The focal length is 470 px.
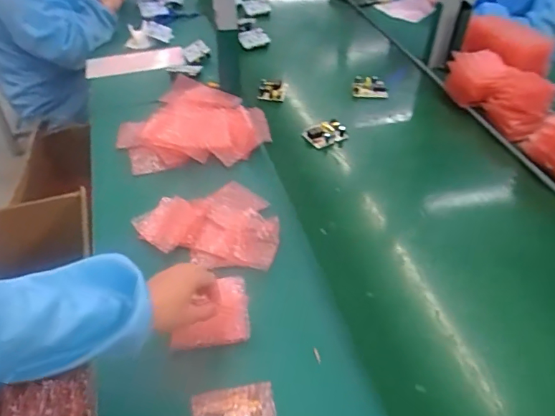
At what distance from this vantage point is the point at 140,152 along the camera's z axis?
0.928m

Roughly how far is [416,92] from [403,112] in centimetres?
10.2

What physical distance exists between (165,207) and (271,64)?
723mm

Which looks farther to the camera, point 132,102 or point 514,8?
point 514,8

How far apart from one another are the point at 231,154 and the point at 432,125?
550 millimetres

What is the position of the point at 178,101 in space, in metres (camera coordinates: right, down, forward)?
(-0.222, -0.238, 1.050)

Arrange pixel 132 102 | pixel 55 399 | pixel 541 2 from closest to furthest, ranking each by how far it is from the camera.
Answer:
pixel 55 399, pixel 132 102, pixel 541 2

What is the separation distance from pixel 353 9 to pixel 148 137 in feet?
3.147

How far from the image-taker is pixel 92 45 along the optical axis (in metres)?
1.282

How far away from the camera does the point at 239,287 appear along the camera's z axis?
2.307 ft

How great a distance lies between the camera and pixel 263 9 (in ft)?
4.701

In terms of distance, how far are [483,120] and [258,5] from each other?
77.9 centimetres

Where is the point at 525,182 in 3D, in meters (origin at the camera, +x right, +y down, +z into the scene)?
(0.527, -0.054, 0.997)

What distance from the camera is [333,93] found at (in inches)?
57.54

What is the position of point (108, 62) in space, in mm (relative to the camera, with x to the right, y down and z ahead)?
(-445, -383, 1238)

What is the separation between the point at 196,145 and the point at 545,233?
2.373ft

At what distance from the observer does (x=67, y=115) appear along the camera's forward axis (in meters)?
1.335

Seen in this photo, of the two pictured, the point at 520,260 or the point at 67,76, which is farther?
the point at 67,76

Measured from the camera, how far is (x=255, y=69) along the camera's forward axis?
1.389 m

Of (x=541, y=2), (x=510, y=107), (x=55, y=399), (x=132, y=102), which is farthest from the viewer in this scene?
(x=541, y=2)

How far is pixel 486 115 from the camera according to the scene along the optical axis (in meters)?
1.039

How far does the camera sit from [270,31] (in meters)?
1.424

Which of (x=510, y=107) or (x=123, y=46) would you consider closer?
(x=510, y=107)
